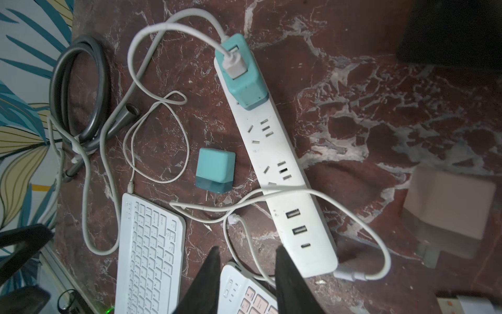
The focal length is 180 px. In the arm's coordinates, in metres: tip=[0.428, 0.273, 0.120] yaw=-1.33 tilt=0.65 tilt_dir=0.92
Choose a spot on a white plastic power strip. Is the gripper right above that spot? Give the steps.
White plastic power strip: at (304, 232)
Spot straight below the gripper: (282, 216)
Offset right in the picture ≈ 0.020 m
Offset up in the picture ≈ -0.011 m
Picture right, in the arm's axes = (cos(yaw), sin(yaw)) = (cos(-1.33), sin(-1.33)) = (0.238, -0.971)
Picture up, in the arm's axes = (-sin(yaw), cos(yaw)) = (0.971, 0.238)
Move = offset right × picture right + offset up × picture up = 0.020 × (0.238, -0.971) + (-0.011) × (0.971, 0.238) = (-0.006, -0.022) m
Goal = tip + move = (0.428, 0.273) + (-0.006, -0.022) = (0.422, 0.251) m
Length of the move = √((-0.006)² + (-0.022)²) = 0.023 m
Lined up (within 0.02 m)? 0.023 ≥ 0.02, so no
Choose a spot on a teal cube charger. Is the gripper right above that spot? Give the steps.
Teal cube charger: at (217, 161)
Spot straight below the gripper: (282, 216)
Offset right in the picture ≈ -0.074 m
Offset up in the picture ≈ 0.046 m
Picture right, in the arm's axes = (cos(yaw), sin(yaw)) = (cos(-1.33), sin(-1.33)) = (0.238, -0.971)
Picture up, in the arm's axes = (-sin(yaw), cos(yaw)) = (0.971, 0.238)
Move = offset right × picture right + offset up × picture up = -0.074 × (0.238, -0.971) + 0.046 × (0.971, 0.238) = (0.027, 0.083) m
Goal = tip + move = (0.428, 0.273) + (0.027, 0.083) = (0.455, 0.356) m
Length of the move = √(0.027² + 0.083²) = 0.087 m
Lined up (within 0.02 m)? 0.087 ≥ 0.02, so no
